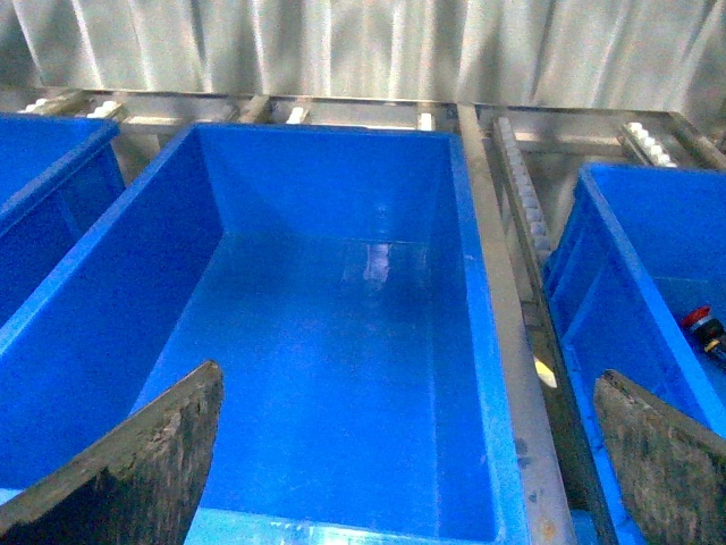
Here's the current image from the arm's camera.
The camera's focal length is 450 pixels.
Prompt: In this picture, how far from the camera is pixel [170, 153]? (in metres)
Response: 0.545 m.

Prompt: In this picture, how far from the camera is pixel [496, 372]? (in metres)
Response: 0.310 m.

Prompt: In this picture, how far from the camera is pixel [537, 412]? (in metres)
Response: 0.414 m.

